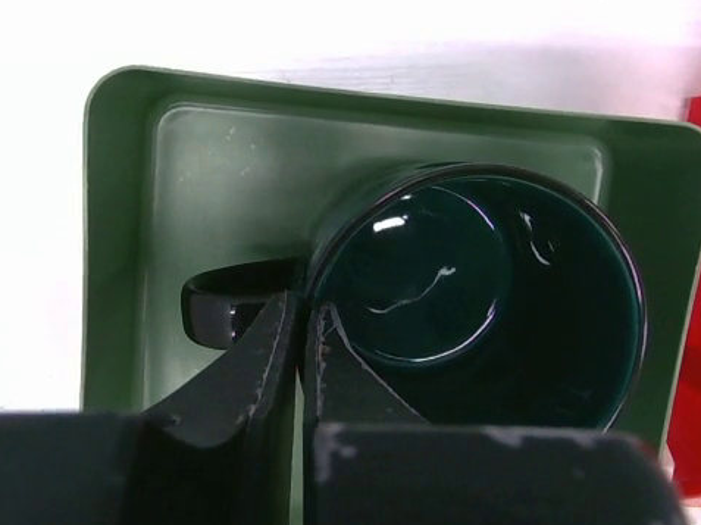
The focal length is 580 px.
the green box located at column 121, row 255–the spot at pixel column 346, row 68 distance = 0.105 m
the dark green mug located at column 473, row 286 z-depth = 0.191 m
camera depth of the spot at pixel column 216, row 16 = 0.205 m
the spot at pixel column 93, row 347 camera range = 0.172 m
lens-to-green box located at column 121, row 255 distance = 0.191 m
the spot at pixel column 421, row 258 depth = 0.193 m
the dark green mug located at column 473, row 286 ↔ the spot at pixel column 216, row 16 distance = 0.132 m
